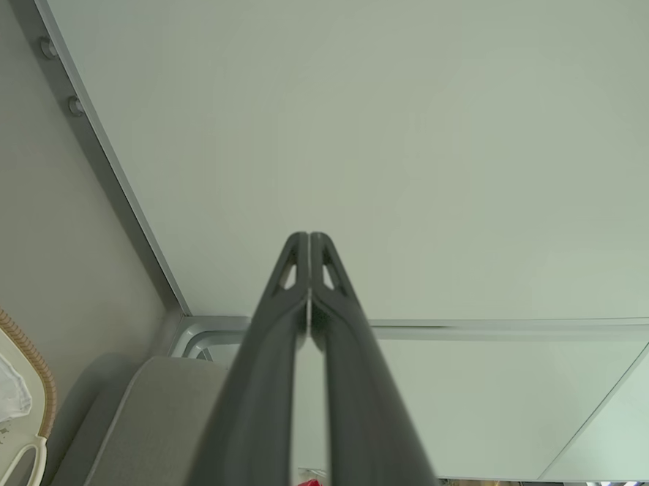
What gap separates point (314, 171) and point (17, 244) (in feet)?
1.551

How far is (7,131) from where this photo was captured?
1.531 feet

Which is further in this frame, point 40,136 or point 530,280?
point 530,280

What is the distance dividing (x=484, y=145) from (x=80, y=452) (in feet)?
2.683

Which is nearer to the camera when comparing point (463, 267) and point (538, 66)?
point (538, 66)

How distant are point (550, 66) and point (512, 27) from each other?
78mm

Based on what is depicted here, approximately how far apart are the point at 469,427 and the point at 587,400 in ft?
1.056

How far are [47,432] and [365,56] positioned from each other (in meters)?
0.621

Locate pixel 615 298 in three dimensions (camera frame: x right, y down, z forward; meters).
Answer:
(0.596, 0.114, 0.758)

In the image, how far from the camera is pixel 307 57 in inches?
19.20

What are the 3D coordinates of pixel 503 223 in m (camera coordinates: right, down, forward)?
(0.318, -0.035, 0.655)

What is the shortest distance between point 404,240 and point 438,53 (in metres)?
0.333

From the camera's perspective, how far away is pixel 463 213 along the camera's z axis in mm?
645

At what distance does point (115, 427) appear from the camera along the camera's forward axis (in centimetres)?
56.4

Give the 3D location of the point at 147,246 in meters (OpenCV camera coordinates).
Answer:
(-0.421, 0.009, 0.821)

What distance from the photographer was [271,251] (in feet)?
2.378

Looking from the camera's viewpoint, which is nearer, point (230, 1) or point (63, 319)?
point (230, 1)

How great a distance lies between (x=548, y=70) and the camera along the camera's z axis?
0.482m

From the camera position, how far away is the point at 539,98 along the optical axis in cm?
50.6

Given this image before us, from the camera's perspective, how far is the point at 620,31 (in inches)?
17.57

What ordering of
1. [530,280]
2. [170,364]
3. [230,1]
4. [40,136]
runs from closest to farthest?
[230,1] → [40,136] → [170,364] → [530,280]

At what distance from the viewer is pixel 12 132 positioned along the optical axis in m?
0.473

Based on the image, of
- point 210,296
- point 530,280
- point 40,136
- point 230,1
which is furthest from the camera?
point 210,296
